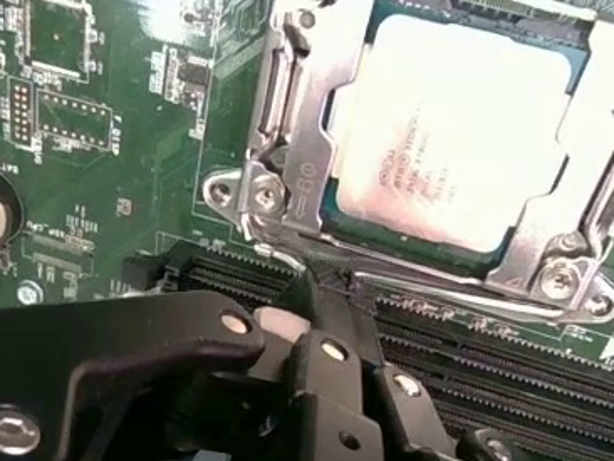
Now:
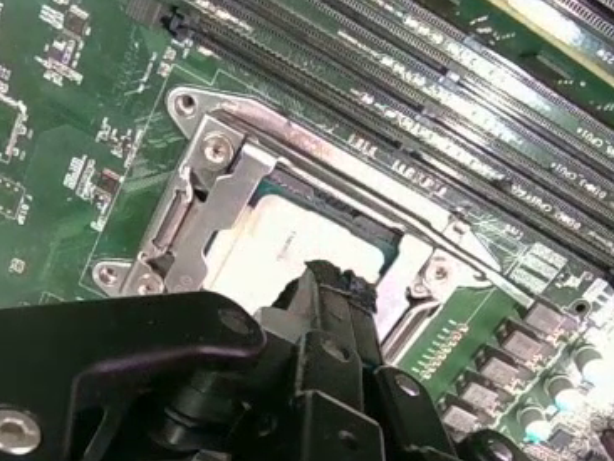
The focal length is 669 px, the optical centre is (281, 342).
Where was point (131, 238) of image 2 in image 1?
[237, 137]
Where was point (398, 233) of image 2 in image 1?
[585, 26]
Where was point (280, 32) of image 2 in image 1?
out of view
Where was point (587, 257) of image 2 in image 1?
out of view
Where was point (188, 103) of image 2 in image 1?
out of view
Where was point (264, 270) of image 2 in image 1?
[403, 130]
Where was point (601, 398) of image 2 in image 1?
out of view
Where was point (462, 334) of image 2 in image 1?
out of view
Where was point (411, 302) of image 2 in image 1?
out of view
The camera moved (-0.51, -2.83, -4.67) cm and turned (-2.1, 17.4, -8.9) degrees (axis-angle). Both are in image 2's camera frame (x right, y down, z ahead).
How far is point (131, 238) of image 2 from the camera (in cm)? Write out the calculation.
Match in image 1: (237, 137)
Lens distortion: small
Corrected for the turn = (237, 137) rotated by (2.1, -17.4, 8.9) degrees = (59, 75)
Shift in y = 75 − 238 = -163 px
Pixels from centre = 75 − 342 = -267 px
Depth = (focal length × move down − pixels from centre × move ahead) / shift = (669 × (-2.83) − (-267) × (-4.67)) / (-163) = (-1893.27 − 1246.89) / (-163) = -3140.16 / (-163) = 19.3 cm
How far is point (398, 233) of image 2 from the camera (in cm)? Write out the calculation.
Match in image 1: (585, 26)
Lens distortion: small
Corrected for the turn = (585, 26) rotated by (2.1, -17.4, 8.9) degrees = (409, 59)
Shift in y = 59 − 233 = -174 px
Pixels from centre = 59 − 342 = -283 px
Depth = (focal length × move down − pixels from centre × move ahead) / shift = (669 × (-2.83) − (-283) × (-4.67)) / (-174) = (-1893.27 − 1321.61) / (-174) = -3214.88 / (-174) = 18.5 cm
